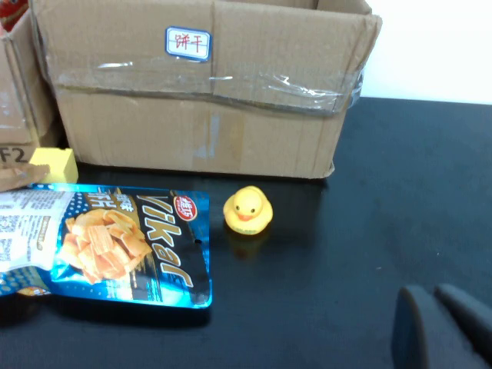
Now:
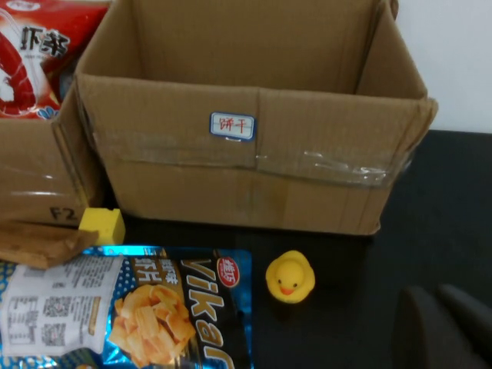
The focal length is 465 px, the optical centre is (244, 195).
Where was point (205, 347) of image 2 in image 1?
[162, 264]
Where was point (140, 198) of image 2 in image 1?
[94, 139]
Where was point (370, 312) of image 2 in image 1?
[327, 242]
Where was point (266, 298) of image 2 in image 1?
[224, 231]
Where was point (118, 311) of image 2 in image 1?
[69, 228]
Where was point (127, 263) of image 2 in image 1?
[79, 194]
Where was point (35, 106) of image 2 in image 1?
out of view
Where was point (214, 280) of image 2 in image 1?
[170, 212]
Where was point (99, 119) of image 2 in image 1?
[53, 37]
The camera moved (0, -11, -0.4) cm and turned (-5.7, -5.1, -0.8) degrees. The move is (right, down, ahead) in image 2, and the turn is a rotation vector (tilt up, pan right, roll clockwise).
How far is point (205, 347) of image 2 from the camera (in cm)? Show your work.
Match in image 1: (162, 264)
Lens distortion: small
Corrected for the turn = (162, 264) rotated by (5.7, 5.1, 0.8) degrees = (204, 216)
Shift in y = 216 - 347 = -131 px
Pixels from centre = 216 - 195 = 21 px
Depth = (focal length * move down - pixels from centre * move ahead) / shift = (465 * (-11) - 21 * (-0.4)) / (-131) = (-5115 - (-8.4)) / (-131) = -5106.6 / (-131) = 39.0 cm
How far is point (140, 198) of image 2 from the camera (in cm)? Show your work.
Match in image 1: (94, 139)
Lens distortion: small
Corrected for the turn = (94, 139) rotated by (5.7, 5.1, 0.8) degrees = (138, 91)
Shift in y = 91 - 198 = -107 px
Pixels from centre = 91 - 195 = -104 px
Depth = (focal length * move down - pixels from centre * move ahead) / shift = (465 * (-11) - (-104) * (-0.4)) / (-107) = (-5115 - 41.6) / (-107) = -5156.6 / (-107) = 48.2 cm
